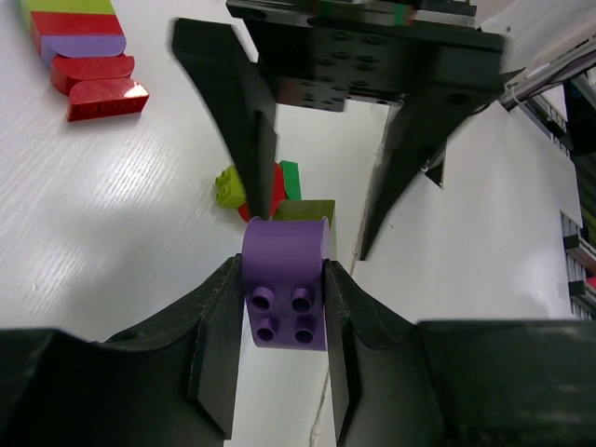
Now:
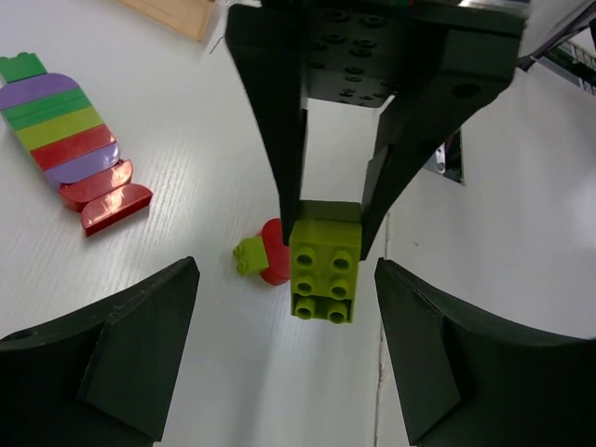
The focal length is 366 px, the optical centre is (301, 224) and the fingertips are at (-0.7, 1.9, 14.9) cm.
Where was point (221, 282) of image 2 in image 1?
[197, 206]
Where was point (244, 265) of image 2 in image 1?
[226, 191]
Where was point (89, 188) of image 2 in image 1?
[85, 68]
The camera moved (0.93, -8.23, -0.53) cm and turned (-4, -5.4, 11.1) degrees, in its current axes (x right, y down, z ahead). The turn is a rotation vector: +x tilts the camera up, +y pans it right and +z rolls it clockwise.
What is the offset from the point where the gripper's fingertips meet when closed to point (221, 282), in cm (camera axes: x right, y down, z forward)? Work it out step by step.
Same point in image 1: (197, 206)
Lens distortion: small
Corrected for the turn = (197, 206) rotated by (4, 5.4, -11.1) degrees = (229, 198)
Parallax in y = 198 − 282 = -84 px
Pixels from centre = 198 − 224 = -26 px
Depth = (focal length × move down − pixels from centre × move ahead) ÷ parallax = (366 × (-8.23) − (-26) × (-0.53)) ÷ (-84) = (-3012.18 − 13.78) ÷ (-84) = -3025.96 ÷ (-84) = 36.0 cm
Right of the camera = (x − centre x) × depth ÷ focal length = (221 − 301) × 36.0 ÷ 366 = -7.9 cm
Down from the camera = (y − centre y) × depth ÷ focal length = (282 − 224) × 36.0 ÷ 366 = 5.7 cm
From the fingertips = (right, down, depth) − fingertips = (-7.9, 5.7, 36.0) − (-0.7, 1.9, 14.9) = (-7.2, 3.8, 21.1) cm
Between the fingers? no
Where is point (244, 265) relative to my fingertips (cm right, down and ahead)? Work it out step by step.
Same point in image 1: (226, 191)
Lens distortion: small
Corrected for the turn = (226, 191) rotated by (4, 5.4, -11.1) degrees = (253, 178)
Parallax in y = 178 − 265 = -87 px
Pixels from centre = 178 − 224 = -46 px
Depth = (focal length × move down − pixels from centre × move ahead) ÷ parallax = (366 × (-8.23) − (-46) × (-0.53)) ÷ (-87) = (-3012.18 − 24.38) ÷ (-87) = -3036.56 ÷ (-87) = 34.9 cm
Right of the camera = (x − centre x) × depth ÷ focal length = (244 − 301) × 34.9 ÷ 366 = -5.4 cm
Down from the camera = (y − centre y) × depth ÷ focal length = (265 − 224) × 34.9 ÷ 366 = 3.9 cm
From the fingertips = (right, down, depth) − fingertips = (-5.4, 3.9, 34.9) − (-0.7, 1.9, 14.9) = (-4.7, 2.0, 20.0) cm
Between the fingers? no
